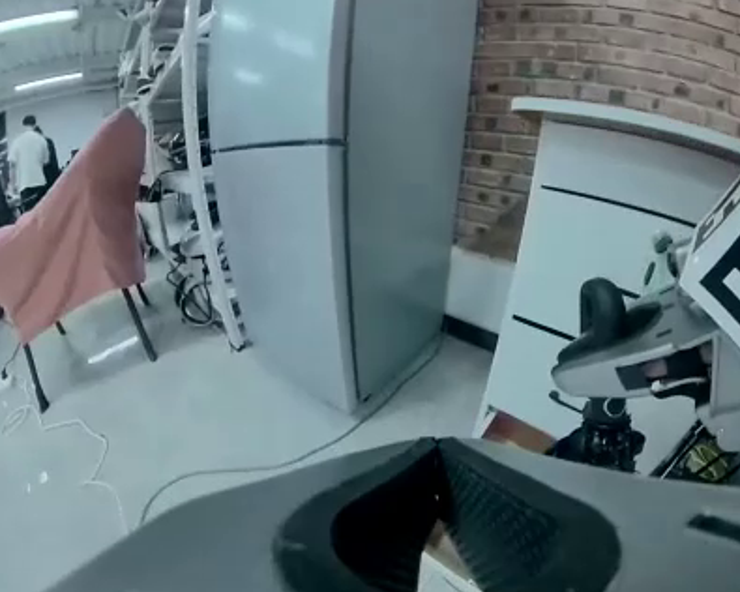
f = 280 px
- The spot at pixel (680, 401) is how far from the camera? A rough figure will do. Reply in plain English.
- The camera depth at the spot at pixel (680, 401) is 22 centimeters.
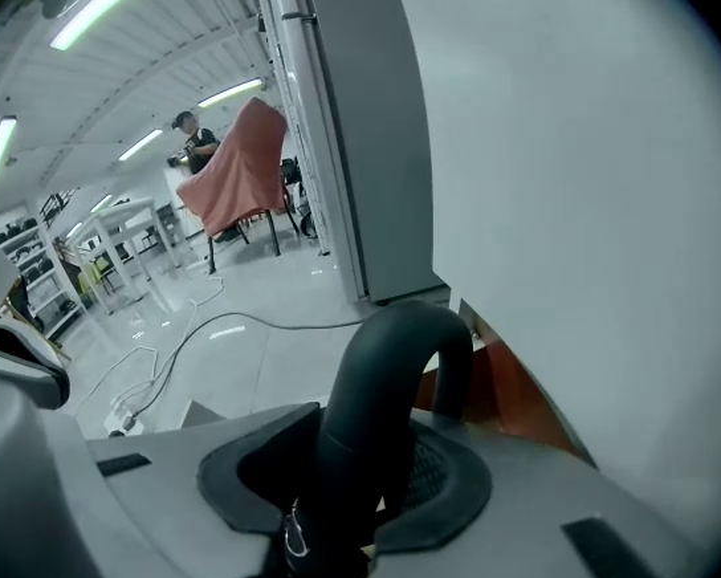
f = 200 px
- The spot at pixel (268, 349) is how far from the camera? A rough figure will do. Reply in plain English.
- The camera depth at the spot at pixel (268, 349) is 48 centimeters.
